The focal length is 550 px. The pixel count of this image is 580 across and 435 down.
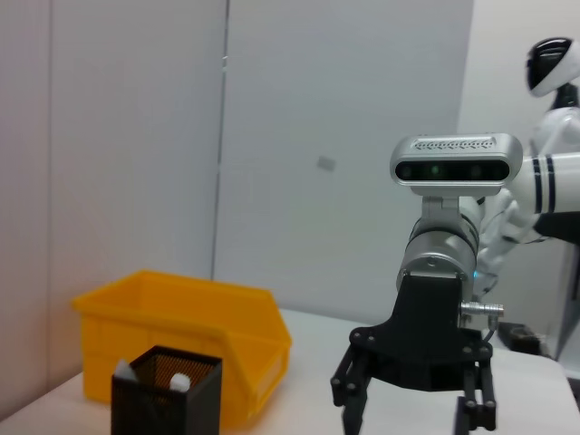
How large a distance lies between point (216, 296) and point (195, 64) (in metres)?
0.391

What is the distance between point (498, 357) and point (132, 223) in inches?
22.52

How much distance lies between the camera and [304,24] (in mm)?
910

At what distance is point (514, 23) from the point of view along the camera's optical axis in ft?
7.745

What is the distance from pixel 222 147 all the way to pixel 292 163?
133 mm

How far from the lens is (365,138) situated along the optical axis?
907 mm

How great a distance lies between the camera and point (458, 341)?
0.336 meters

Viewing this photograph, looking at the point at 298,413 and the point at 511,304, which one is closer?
the point at 298,413

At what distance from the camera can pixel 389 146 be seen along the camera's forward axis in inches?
35.35

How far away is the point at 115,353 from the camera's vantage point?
603 millimetres

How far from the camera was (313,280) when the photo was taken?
0.976 metres

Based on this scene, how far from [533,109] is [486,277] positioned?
0.820m

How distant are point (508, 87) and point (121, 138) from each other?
6.889ft

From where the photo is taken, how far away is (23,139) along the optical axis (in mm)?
578

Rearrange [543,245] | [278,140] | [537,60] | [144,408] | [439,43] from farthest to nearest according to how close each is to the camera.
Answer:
[543,245], [537,60], [278,140], [439,43], [144,408]

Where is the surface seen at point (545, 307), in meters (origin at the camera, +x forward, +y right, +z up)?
(2.612, 1.223, -0.414)

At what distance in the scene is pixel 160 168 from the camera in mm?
822

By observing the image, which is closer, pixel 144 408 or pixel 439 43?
pixel 144 408

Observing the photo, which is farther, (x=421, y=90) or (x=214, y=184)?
(x=214, y=184)

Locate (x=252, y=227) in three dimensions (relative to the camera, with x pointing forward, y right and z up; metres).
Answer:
(0.992, -0.057, -0.014)

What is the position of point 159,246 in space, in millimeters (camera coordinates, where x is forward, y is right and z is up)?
(848, -190, -41)

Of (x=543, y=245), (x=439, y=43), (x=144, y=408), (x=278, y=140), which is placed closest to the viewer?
(x=144, y=408)

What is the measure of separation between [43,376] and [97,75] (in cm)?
36.2
